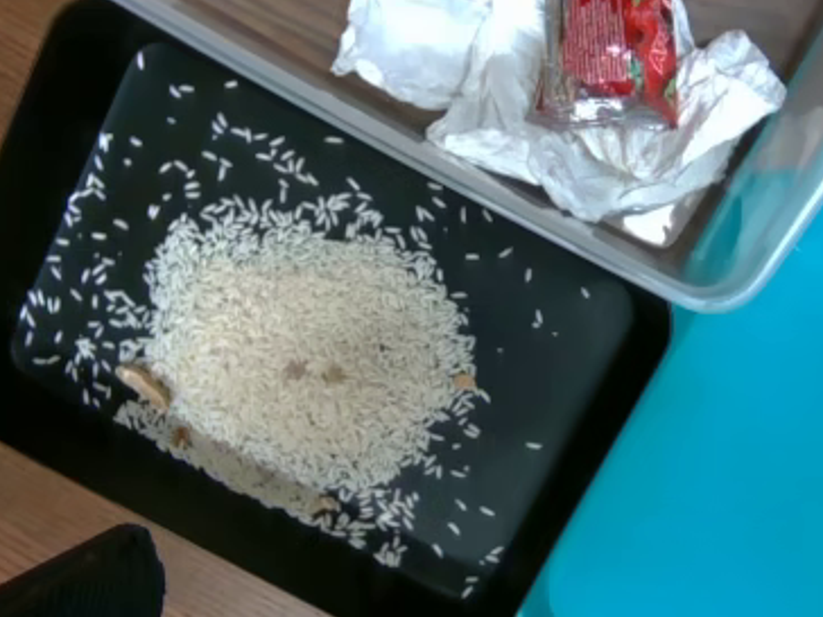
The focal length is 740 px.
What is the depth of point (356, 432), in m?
0.33
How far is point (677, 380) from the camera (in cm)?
32.5
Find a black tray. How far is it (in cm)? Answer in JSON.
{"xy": [405, 602], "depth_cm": 33.3}
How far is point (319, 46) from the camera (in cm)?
31.4
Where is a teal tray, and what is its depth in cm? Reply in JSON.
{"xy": [772, 466], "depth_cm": 32.7}
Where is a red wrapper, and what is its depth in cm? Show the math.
Pixel: (607, 87)
Opposite edges: (548, 12), (672, 12)
Apparent size = 672 - 548 = 124 px
True size ~ 4.7 cm
Depth = focal length * true size / apparent size = 740 * 4.7 / 124 = 28.0 cm
